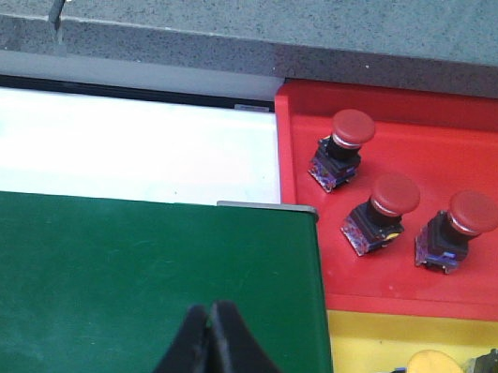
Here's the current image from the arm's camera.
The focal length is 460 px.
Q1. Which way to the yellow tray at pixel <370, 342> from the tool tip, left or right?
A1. Hmm, right.

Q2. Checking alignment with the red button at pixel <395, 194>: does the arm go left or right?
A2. Right, that's it.

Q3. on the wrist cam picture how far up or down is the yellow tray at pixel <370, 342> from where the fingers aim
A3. 15.5 cm down in the wrist view.

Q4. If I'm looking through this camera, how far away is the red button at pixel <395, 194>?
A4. Somewhere near 35.8 cm.

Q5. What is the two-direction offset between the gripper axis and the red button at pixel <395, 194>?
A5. Go 14.1 cm right and 4.1 cm down.

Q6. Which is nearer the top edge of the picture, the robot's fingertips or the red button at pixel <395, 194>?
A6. The red button at pixel <395, 194> is closer to the top edge than the robot's fingertips.

